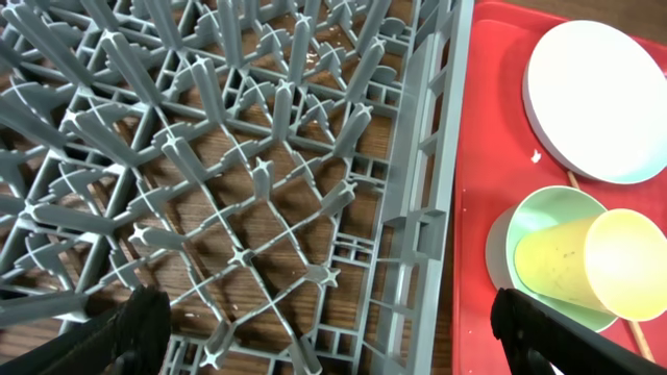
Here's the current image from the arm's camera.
To bring the green bowl at pixel (x=557, y=204) to the horizontal middle of the image, push it to the left.
In the photo, the red tray at pixel (x=498, y=175) appears, relative to the chopstick at pixel (x=640, y=339), more to the left.
Vertical direction of the chopstick at pixel (x=640, y=339) from the red tray at pixel (x=498, y=175) in the frame: down
Vertical direction of the chopstick at pixel (x=640, y=339) from the green bowl at pixel (x=557, y=204) in the frame: down
